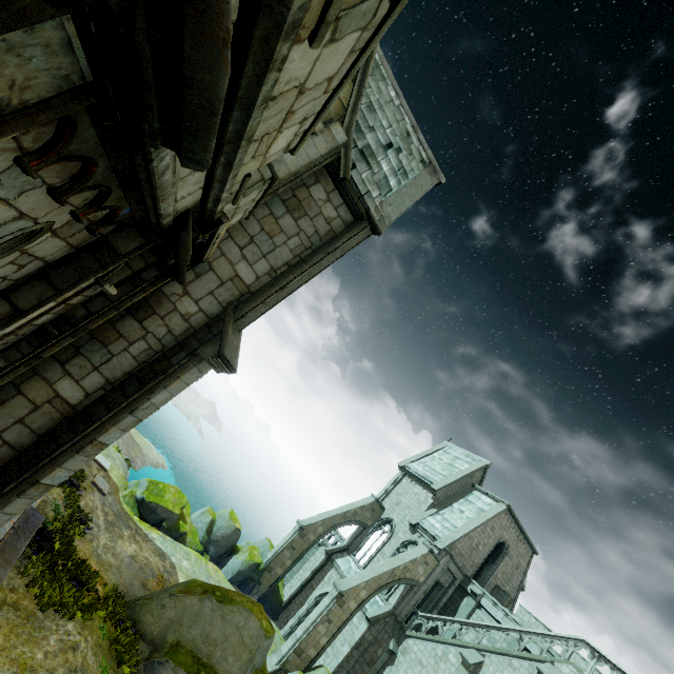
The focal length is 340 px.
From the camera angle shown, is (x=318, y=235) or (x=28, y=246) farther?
(x=318, y=235)

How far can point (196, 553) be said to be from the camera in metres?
22.3

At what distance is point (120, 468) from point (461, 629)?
80.8 feet

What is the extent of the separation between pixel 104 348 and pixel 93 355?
265 millimetres

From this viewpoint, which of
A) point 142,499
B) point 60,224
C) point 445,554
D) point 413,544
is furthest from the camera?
point 413,544

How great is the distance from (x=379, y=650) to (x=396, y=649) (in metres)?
1.05

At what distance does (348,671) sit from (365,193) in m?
27.3

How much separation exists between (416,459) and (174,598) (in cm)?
2366

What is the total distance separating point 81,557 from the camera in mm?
13180

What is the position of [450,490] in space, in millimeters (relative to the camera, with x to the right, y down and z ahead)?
(9558, 12937, 28453)

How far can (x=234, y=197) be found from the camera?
4984 millimetres

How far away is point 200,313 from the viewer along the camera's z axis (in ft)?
26.9

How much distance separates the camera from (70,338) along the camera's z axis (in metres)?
6.87

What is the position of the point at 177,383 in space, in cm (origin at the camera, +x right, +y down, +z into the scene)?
(-369, 108, 779)

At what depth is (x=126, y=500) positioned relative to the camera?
19484mm

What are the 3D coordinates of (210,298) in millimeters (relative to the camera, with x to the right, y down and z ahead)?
(-3118, -945, 8281)

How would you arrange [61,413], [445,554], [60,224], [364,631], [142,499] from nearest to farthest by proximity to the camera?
1. [60,224]
2. [61,413]
3. [142,499]
4. [364,631]
5. [445,554]

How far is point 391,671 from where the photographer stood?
805 inches

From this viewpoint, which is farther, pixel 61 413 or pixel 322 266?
pixel 322 266

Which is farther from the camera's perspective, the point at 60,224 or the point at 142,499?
the point at 142,499

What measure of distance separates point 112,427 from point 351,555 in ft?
87.0

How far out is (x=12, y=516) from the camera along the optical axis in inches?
268

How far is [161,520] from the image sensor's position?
68.4 feet
